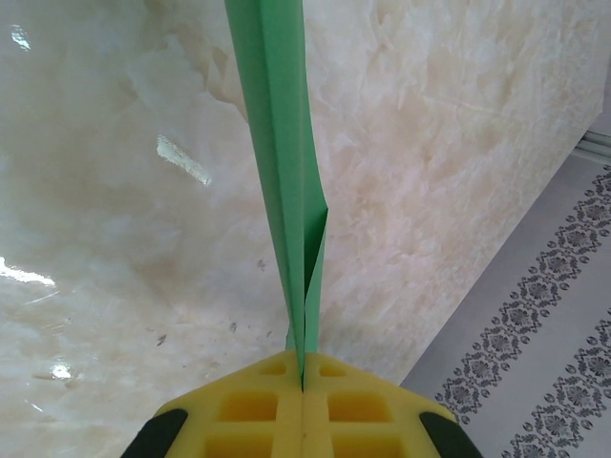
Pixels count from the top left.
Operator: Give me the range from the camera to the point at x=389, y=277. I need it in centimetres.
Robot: Roughly 42.1 centimetres from the viewpoint.
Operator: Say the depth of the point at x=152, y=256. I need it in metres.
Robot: I'd say 0.213 metres.
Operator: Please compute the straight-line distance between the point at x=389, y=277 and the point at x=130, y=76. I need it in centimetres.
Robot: Around 33.4 centimetres, point to point.
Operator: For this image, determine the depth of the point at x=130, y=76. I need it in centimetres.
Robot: 16.2 centimetres or so.
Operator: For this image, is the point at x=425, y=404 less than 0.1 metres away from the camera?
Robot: Yes.
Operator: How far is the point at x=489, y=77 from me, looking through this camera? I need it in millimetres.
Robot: 353 millimetres from the camera.
